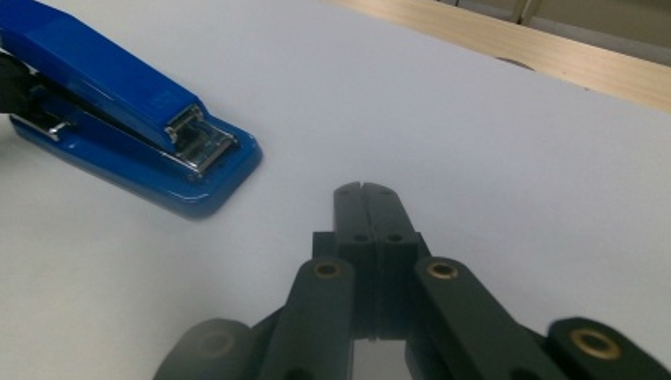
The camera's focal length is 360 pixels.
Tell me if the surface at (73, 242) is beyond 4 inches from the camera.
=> Yes
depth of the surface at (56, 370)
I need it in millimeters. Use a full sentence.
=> Along the camera's viewing axis, the surface at (56, 370) is 117 millimeters out.
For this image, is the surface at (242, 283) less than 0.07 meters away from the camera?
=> No
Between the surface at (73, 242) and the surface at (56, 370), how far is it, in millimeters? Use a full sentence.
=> The distance from the surface at (56, 370) to the surface at (73, 242) is 51 millimeters.
